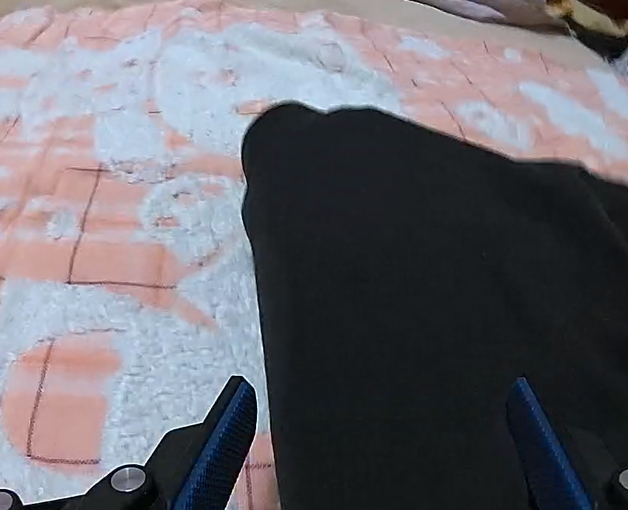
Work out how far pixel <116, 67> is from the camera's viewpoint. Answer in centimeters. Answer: That's 33.1 centimeters.
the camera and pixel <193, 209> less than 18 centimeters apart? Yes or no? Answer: No
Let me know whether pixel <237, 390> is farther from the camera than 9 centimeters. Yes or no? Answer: Yes
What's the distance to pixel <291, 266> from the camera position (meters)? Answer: 0.185 meters.
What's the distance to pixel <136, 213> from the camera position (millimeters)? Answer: I'd say 220 millimeters.
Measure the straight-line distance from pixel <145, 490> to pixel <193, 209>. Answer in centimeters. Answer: Straight line: 17.1 centimeters.
